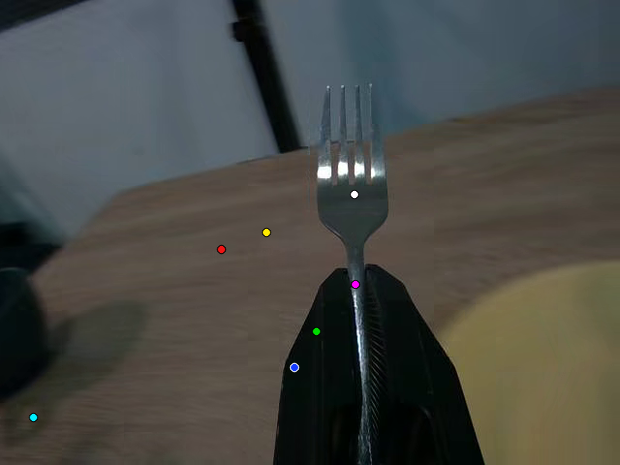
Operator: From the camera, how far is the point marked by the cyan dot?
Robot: Along the camera's viewing axis, the point marked by the cyan dot is 24.7 cm out.
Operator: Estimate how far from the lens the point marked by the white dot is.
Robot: The estimated depth of the point marked by the white dot from the camera is 12.6 cm.
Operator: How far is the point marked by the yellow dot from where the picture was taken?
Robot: Judging by eye, the point marked by the yellow dot is 35.6 cm from the camera.
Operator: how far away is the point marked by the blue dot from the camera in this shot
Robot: The range from the camera to the point marked by the blue dot is 7.2 cm.
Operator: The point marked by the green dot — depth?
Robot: The point marked by the green dot appears at a camera distance of 7.7 cm.
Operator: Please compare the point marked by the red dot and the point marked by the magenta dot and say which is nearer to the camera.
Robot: Of the point marked by the red dot and the point marked by the magenta dot, the camera is closer to the point marked by the magenta dot.
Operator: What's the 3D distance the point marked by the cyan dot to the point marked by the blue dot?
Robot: The point marked by the blue dot lies at a distance from the point marked by the cyan dot of about 26.3 cm.
